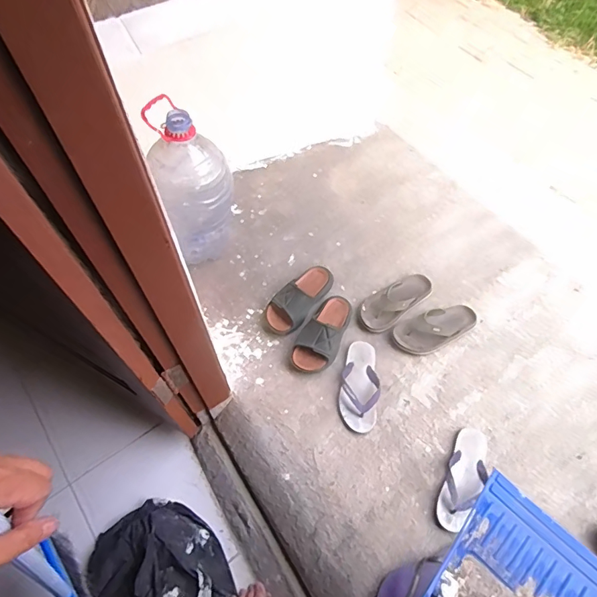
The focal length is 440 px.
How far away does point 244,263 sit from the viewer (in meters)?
1.337

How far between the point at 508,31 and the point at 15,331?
246.3cm

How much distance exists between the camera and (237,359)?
1162 mm

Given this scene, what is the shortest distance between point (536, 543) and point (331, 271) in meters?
0.844

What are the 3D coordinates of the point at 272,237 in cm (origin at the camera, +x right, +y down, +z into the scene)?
(-8.4, -19.3, 138.8)

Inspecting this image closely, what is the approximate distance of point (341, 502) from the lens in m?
0.993

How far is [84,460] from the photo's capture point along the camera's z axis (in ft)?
3.844

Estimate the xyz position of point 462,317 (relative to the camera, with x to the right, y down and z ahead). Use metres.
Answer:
(0.468, 0.055, 1.247)

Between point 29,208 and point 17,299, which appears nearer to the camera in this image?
point 29,208

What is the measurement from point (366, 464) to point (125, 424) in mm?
668

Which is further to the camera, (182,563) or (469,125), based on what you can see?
(469,125)

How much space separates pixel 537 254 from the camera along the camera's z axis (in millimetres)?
1457

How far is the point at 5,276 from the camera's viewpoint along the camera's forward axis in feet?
3.893

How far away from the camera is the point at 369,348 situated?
1.207 meters

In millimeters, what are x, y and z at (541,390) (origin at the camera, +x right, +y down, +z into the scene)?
(654, 246, 1174)

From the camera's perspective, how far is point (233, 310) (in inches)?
49.16

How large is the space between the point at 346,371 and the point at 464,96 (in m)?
1.314

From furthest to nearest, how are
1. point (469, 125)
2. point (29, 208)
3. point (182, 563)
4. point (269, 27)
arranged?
point (469, 125) → point (269, 27) → point (182, 563) → point (29, 208)

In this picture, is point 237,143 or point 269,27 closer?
point 269,27

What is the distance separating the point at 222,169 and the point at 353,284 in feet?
1.663

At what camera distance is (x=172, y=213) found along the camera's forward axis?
1194mm

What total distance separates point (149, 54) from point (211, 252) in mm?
550

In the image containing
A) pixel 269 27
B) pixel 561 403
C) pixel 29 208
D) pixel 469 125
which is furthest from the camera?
pixel 469 125
